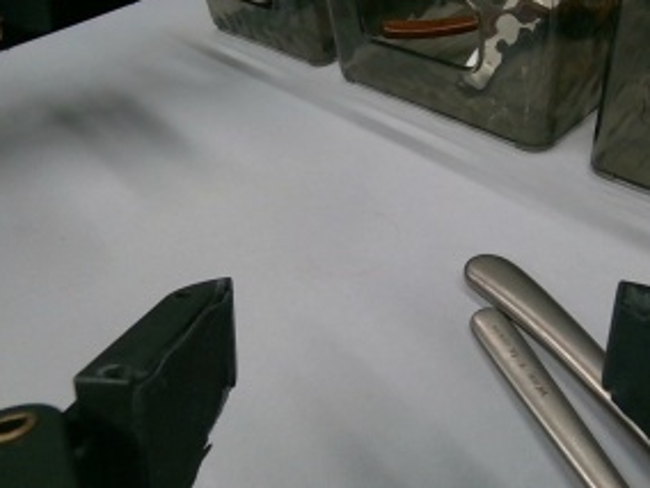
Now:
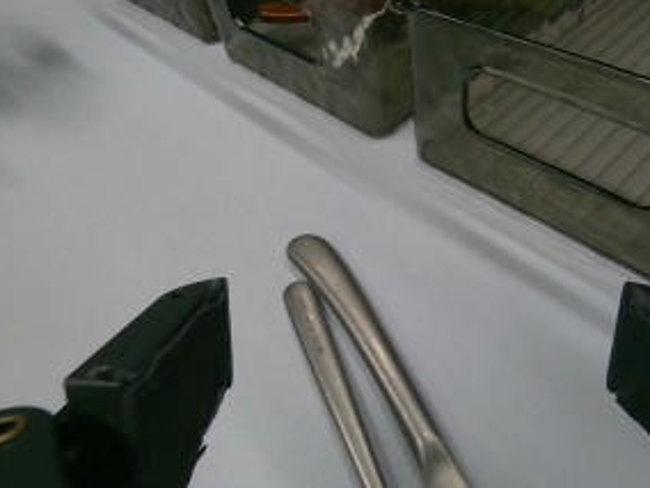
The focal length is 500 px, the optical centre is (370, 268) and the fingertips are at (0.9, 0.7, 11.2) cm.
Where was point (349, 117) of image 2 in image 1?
[501, 130]
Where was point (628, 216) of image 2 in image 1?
out of view
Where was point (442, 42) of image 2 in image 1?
out of view
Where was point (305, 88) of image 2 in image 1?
[443, 101]
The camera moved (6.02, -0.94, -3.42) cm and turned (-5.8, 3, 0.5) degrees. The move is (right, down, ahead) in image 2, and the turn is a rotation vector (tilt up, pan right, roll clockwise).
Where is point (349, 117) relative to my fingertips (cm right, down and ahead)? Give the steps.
Match in image 1: (501, 130)
Lens distortion: small
With the camera's turn undone = (501, 130) rotated by (5.8, -3, -0.5) degrees = (476, 75)
Shift in x = 476 - 349 = 127 px
Pixels from centre = 476 - 370 = 106 px
Depth = (focal length · move right - pixels from centre · move ahead) / shift = (500 · 6.02 - 106 · (-3.42)) / 127 = (3010 - (-362.52)) / 127 = 3372.52 / 127 = 26.6 cm
Right of the camera = (x - centre x) · depth / focal length = (349 - 370) · 26.6 / 500 = -1.1 cm
Down from the camera = (y - centre y) · depth / focal length = (117 - 268) · 26.6 / 500 = -8.0 cm
From the fingertips = (right, down, depth) - fingertips = (-1.1, -8.0, 26.6) - (0.9, 0.7, 11.2) = (-2.0, -8.7, 15.4) cm
Between the fingers? no
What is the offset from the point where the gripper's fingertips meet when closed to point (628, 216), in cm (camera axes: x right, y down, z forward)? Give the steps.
Match in image 1: out of view, so can't triangulate
Depth by eye ≈ 17.4 cm
Right of the camera = (x - centre x) · depth / focal length = (628 - 370) · 17.4 / 500 = 9.0 cm
Down from the camera = (y - centre y) · depth / focal length = (216 - 268) · 17.4 / 500 = -1.8 cm
From the fingertips = (right, down, depth) - fingertips = (9.0, -1.8, 17.4) - (0.9, 0.7, 11.2) = (8.1, -2.5, 6.2) cm
Between the fingers? no
